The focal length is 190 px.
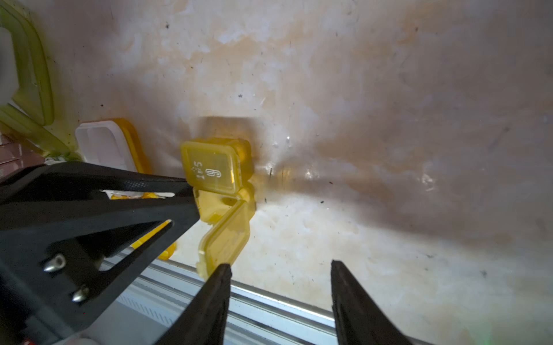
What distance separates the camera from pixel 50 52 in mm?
180

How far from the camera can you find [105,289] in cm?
10.4

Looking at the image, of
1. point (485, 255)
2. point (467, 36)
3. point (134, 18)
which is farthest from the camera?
point (134, 18)

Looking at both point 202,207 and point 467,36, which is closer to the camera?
point 467,36

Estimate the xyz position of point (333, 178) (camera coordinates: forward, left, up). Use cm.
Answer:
(11.7, -3.3, -0.5)

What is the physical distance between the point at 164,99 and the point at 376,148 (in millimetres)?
151

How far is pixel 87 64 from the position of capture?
0.17 m

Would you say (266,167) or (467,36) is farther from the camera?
(266,167)

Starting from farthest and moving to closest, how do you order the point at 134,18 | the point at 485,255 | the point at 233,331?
the point at 233,331 > the point at 134,18 > the point at 485,255

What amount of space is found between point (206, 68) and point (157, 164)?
0.10 metres

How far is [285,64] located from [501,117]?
3.85 inches

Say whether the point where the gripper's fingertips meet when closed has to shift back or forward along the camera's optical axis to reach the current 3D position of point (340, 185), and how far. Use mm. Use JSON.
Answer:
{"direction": "forward", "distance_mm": 21}

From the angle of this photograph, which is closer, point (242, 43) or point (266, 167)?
point (242, 43)

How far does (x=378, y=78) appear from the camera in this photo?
3.62 inches

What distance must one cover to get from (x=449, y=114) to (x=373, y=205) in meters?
0.06

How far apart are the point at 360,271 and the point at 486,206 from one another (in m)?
0.08

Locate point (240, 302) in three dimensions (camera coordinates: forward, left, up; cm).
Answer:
(19.7, 3.8, -12.7)

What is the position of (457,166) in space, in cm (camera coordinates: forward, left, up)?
(9.2, -8.5, 0.2)

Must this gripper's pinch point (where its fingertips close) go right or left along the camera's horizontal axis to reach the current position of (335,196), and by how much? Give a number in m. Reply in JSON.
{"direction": "right", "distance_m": 0.035}

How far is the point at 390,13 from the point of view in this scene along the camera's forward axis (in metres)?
0.08

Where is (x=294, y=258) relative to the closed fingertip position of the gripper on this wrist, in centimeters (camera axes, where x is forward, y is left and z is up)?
(5.5, -1.2, -1.4)

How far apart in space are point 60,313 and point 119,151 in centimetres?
11.2

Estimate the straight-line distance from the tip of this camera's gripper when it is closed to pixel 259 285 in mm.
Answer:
98

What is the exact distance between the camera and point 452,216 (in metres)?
0.10

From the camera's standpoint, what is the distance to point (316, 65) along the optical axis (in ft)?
0.33

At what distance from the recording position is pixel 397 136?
97 millimetres

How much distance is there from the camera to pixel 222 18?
110mm
